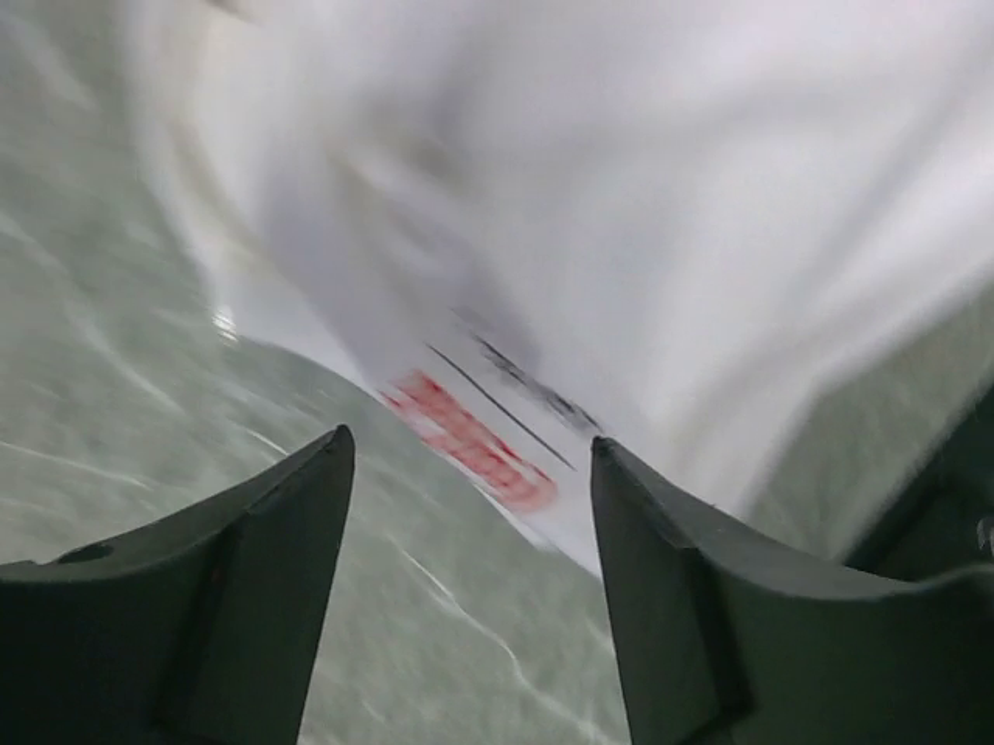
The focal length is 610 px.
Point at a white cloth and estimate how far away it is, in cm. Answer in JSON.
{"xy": [553, 224], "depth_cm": 21.6}
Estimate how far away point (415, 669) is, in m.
0.284
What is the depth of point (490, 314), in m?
0.225
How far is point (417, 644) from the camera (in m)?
0.278
